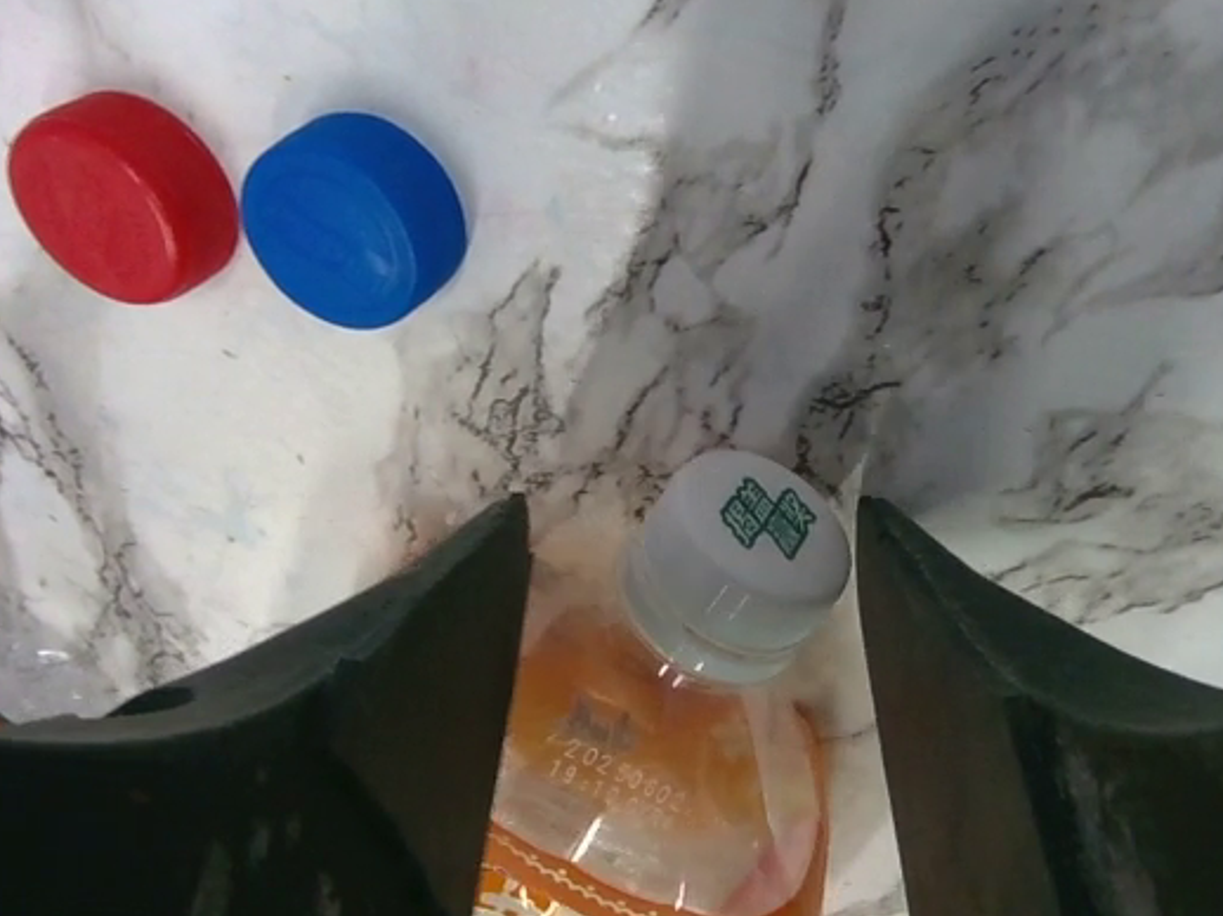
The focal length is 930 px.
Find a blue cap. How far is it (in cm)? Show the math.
Position in the image: (355, 225)
Endpoints: (289, 135), (419, 303)
Apparent span = sqrt((419 - 289)^2 + (303 - 135)^2) = 212 px
Actual span ≈ 2.8 cm
Distance from the camera = focal length * actual span / apparent span = 930 * 2.8 / 212 = 12.3 cm
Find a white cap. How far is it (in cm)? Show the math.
Position in the image: (737, 563)
Endpoints: (675, 662), (794, 477)
Apparent span = sqrt((794 - 675)^2 + (662 - 477)^2) = 220 px
Actual span ≈ 3.3 cm
Distance from the camera = focal length * actual span / apparent span = 930 * 3.3 / 220 = 13.9 cm
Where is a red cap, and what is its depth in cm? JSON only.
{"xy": [123, 194], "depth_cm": 13.7}
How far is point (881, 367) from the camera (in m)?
0.135
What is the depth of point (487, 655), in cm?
12.3
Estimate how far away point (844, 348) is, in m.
0.135
